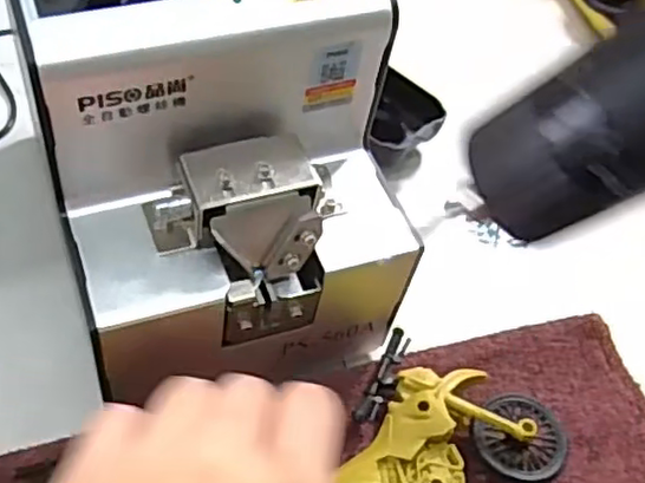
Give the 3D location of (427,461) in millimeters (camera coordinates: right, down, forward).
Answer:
(40, 85, 292)

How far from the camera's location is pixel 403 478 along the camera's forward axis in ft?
0.941

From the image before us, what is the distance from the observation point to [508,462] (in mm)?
306

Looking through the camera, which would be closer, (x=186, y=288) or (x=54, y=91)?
(x=54, y=91)

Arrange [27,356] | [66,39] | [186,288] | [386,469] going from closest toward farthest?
[66,39] → [186,288] → [386,469] → [27,356]

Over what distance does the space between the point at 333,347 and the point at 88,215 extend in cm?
13.1

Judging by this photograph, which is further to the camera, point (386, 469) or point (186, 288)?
point (386, 469)

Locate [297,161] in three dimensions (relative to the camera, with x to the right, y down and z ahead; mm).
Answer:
(-10, -29, 268)

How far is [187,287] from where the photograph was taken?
257 mm

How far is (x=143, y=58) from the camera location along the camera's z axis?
235mm

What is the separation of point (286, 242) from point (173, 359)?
0.218ft

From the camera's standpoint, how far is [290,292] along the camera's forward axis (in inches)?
10.74

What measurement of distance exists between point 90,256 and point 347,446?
131mm

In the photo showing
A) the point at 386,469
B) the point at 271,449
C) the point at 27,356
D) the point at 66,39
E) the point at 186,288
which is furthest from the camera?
the point at 27,356

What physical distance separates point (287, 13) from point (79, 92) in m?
0.074

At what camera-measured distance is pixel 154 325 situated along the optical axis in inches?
10.93

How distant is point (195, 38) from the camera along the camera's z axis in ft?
0.786

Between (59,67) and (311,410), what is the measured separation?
0.130 meters

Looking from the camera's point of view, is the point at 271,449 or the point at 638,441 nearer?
the point at 271,449

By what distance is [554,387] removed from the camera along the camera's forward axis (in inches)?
13.54

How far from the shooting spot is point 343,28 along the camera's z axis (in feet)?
0.848

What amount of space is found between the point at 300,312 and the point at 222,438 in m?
0.081

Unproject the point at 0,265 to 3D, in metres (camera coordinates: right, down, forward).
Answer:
(-0.155, 0.011, 0.343)
